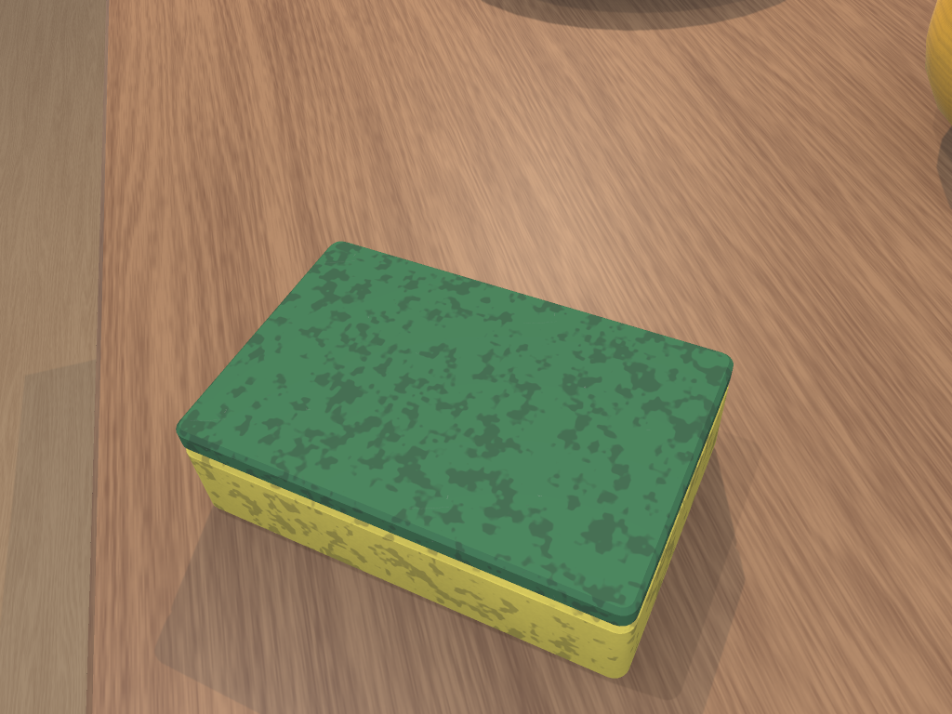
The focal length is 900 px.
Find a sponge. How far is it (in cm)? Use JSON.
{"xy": [468, 446], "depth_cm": 17.6}
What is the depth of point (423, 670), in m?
0.177
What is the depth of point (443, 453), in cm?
17.5
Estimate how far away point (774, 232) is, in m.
0.256
